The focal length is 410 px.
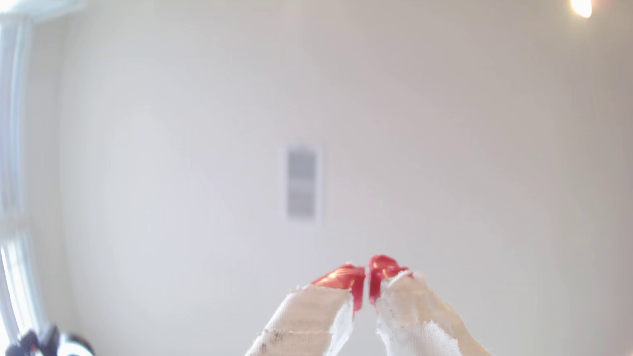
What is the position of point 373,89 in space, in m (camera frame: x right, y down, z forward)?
(0.057, -0.135, 0.554)

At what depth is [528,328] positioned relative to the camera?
61.0 cm

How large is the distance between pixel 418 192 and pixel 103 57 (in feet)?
1.87

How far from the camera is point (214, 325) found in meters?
0.66

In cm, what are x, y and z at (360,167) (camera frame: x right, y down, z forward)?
(3.9, -2.6, 57.9)

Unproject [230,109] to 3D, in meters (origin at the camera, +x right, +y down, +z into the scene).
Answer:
(-0.149, -0.112, 0.574)

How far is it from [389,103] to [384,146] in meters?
0.06

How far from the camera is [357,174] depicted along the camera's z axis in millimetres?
581

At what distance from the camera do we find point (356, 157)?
57.6 cm

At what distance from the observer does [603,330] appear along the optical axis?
23.81 inches

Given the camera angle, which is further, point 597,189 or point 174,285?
point 174,285

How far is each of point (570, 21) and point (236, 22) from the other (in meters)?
0.54

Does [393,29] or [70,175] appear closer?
[393,29]

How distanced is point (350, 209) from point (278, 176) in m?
0.12

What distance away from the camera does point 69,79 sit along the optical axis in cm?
57.5

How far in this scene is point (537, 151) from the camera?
554 mm

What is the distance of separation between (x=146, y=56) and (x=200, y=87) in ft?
0.39

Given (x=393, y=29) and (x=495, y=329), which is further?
(x=495, y=329)

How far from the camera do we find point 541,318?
60.6 cm

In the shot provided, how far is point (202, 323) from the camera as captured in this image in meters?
0.66

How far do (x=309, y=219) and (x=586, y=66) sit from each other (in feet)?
1.72
